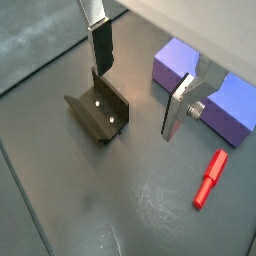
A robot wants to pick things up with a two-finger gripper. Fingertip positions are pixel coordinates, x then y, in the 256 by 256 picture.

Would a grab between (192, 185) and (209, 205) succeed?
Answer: Yes

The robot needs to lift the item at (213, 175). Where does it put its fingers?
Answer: [[198, 169], [220, 190]]

